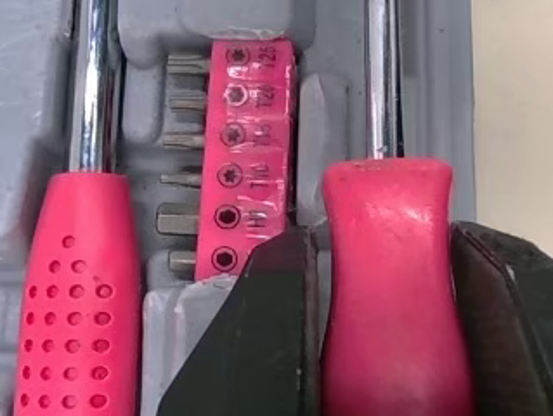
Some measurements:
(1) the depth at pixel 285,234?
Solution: Maybe 9 cm.
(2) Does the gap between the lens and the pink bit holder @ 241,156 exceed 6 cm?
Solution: Yes
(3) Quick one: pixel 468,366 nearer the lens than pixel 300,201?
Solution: Yes
